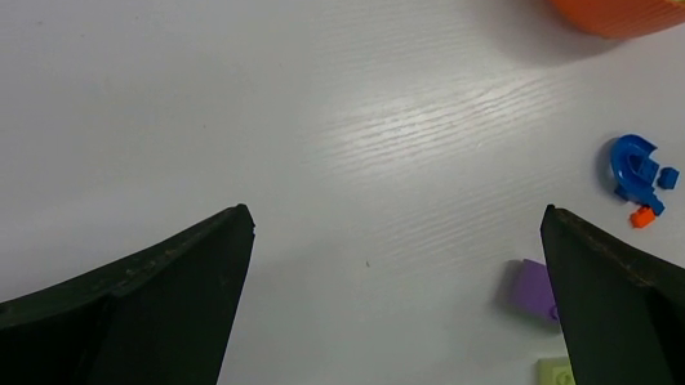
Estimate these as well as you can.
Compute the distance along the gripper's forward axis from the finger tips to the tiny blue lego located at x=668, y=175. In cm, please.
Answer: 16.2cm
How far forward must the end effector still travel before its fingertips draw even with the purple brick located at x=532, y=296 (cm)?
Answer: 6.0cm
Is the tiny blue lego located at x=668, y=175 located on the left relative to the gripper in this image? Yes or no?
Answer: no
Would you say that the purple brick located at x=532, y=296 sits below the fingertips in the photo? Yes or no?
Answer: yes
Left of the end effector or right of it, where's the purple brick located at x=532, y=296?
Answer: right
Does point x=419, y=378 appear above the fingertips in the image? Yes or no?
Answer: no
